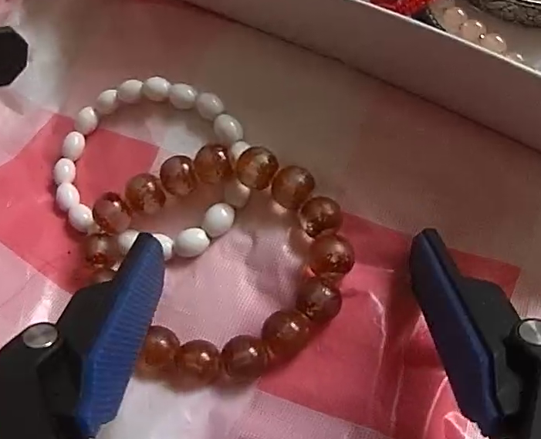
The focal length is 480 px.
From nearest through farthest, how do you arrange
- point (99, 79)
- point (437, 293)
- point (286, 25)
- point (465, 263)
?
point (437, 293), point (465, 263), point (286, 25), point (99, 79)

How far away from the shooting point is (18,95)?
165mm

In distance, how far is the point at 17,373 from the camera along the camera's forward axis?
0.231ft

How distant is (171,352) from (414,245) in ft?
0.216

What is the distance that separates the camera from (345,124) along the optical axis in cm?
13.5

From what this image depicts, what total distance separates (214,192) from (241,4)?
6.3 centimetres

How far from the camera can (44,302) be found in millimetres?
128

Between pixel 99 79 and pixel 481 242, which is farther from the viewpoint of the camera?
pixel 99 79

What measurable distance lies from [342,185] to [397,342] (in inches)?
1.78

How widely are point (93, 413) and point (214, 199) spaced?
0.247 feet

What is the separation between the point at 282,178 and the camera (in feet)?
0.421

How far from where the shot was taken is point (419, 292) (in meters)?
0.109

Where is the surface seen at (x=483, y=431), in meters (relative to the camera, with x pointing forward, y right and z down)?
(0.068, 0.034, 0.037)

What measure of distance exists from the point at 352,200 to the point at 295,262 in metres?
0.023

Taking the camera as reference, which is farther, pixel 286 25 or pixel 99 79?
pixel 99 79

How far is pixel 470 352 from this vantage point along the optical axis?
0.258 feet

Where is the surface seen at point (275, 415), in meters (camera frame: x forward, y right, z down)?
(0.110, 0.001, 0.048)

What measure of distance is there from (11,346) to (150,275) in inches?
1.63

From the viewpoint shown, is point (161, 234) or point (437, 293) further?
point (161, 234)

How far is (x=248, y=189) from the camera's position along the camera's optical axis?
0.133 m

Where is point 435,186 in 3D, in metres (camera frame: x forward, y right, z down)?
(0.125, 0.045, -0.008)

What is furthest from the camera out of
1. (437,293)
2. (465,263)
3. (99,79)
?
(99,79)

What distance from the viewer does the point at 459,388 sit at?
3.20 inches
